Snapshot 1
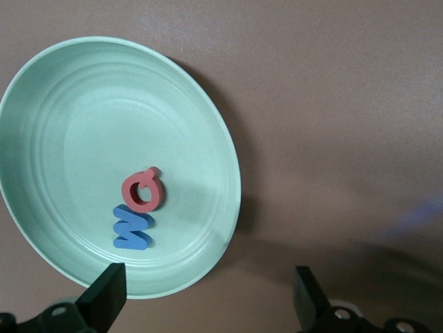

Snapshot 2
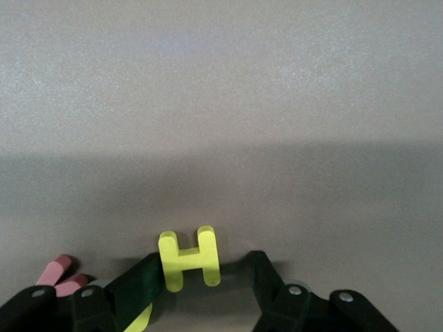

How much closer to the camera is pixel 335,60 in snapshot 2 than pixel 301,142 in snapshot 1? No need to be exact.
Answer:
0.07 m
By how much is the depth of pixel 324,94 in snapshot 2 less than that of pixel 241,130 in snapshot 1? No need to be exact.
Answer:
0.07 m
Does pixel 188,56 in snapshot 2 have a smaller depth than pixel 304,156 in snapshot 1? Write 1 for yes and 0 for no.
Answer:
1
